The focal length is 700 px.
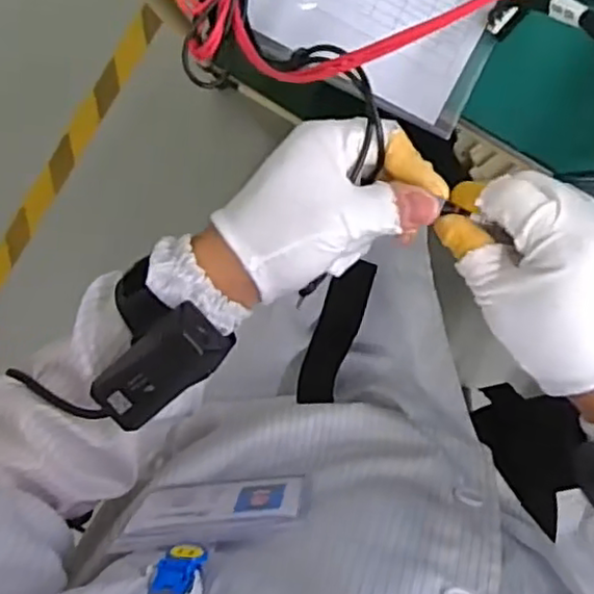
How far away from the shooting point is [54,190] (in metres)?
1.27

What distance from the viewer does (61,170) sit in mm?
1258

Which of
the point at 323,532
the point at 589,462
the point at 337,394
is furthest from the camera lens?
the point at 337,394

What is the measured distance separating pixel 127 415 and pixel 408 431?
194 mm

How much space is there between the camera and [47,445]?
1.206 ft

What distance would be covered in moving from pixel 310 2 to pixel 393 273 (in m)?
0.22

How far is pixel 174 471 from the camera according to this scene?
0.43m

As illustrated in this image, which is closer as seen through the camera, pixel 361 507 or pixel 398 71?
pixel 361 507

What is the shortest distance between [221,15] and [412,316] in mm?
272

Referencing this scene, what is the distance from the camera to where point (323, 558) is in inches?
12.46

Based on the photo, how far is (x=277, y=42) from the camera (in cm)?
47.4

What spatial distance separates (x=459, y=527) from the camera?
38.7cm

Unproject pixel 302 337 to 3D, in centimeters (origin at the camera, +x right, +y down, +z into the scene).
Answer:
(0.4, 3.1, 53.4)

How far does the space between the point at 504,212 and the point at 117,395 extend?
0.21 m

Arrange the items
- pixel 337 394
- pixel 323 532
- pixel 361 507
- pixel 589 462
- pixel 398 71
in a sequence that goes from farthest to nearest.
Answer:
pixel 337 394 → pixel 398 71 → pixel 361 507 → pixel 323 532 → pixel 589 462

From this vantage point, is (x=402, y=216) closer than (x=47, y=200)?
Yes

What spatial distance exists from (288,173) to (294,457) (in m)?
0.19

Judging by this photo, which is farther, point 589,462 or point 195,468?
point 195,468

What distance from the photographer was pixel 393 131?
0.36m

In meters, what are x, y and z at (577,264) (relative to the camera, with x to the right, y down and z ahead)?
(0.126, -0.014, 0.307)

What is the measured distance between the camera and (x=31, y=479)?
37.0cm

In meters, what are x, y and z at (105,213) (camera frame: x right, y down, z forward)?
(-0.343, -0.149, 1.274)

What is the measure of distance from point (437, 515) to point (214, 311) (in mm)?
175
